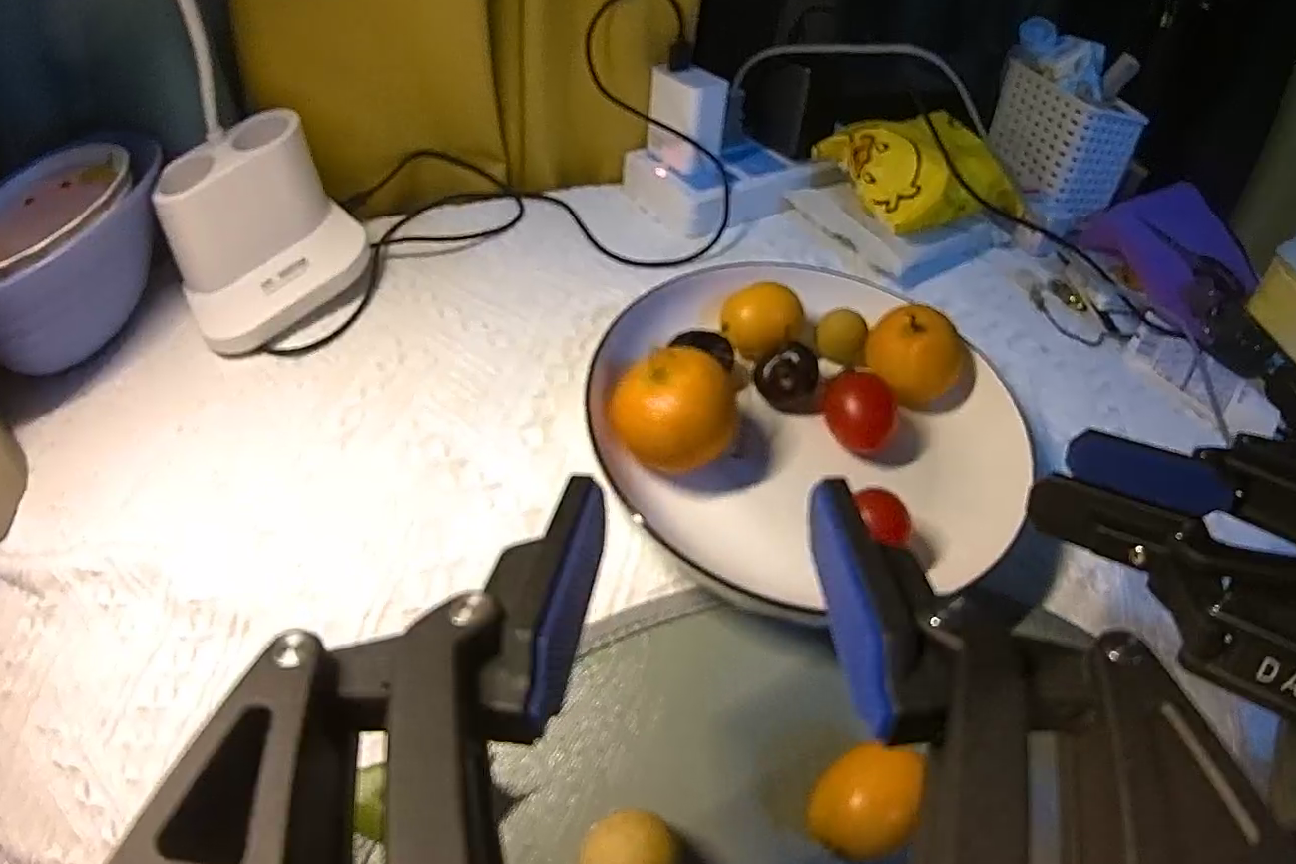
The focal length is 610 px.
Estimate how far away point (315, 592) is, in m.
0.163
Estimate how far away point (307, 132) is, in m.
0.273
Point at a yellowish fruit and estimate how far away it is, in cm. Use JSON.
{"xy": [630, 857], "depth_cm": 10.7}
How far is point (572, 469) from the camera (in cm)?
22.2
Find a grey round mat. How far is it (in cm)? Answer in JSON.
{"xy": [707, 707], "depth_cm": 16.1}
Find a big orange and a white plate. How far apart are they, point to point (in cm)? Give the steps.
Big orange: at (672, 408), depth ≈ 20.1 cm
White plate: at (967, 498), depth ≈ 22.1 cm
Offset across the image ≈ 12.1 cm
Depth offset = 22.1 - 20.1 = 2.0 cm
Distance = √(offset across the image² + depth offset²) = √(12.1² + 2.0²) = 12.3 cm
